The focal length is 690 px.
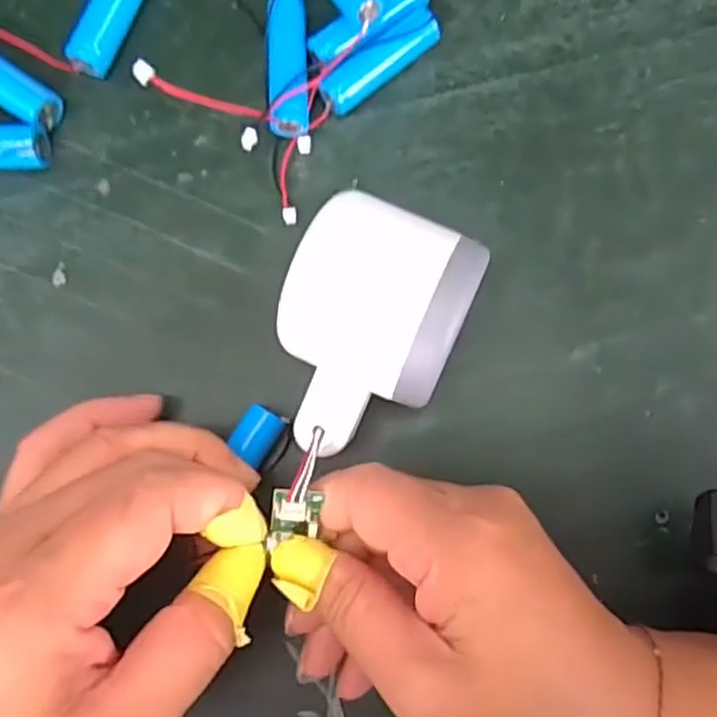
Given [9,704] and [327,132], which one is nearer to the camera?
[9,704]

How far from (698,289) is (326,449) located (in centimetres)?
15.8

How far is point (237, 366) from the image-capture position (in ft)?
0.885

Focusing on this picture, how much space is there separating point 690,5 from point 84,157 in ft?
0.813

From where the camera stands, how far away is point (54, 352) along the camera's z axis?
0.885 feet

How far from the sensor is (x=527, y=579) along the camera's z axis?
7.19 inches

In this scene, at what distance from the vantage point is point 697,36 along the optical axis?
27.1cm

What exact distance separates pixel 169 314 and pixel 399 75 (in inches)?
5.04

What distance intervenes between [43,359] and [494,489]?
0.561 ft

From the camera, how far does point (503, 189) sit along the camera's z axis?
268mm

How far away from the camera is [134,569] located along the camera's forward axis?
18.7 cm

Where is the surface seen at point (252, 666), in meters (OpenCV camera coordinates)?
(-0.036, 0.109, 0.248)

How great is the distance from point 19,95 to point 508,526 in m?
0.231

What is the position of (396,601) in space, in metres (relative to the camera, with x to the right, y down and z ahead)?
(0.012, 0.071, 0.199)

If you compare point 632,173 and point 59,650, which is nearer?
point 59,650

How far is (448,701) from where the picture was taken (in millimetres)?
181

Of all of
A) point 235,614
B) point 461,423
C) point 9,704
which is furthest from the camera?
point 461,423

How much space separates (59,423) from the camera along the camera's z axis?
0.787 ft

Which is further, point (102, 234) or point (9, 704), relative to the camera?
point (102, 234)

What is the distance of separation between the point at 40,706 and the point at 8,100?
0.207 metres

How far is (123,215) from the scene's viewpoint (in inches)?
10.78

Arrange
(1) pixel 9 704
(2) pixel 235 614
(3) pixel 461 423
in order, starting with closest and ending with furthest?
1. (1) pixel 9 704
2. (2) pixel 235 614
3. (3) pixel 461 423

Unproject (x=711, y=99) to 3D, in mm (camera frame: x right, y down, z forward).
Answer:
(145, -106, 266)
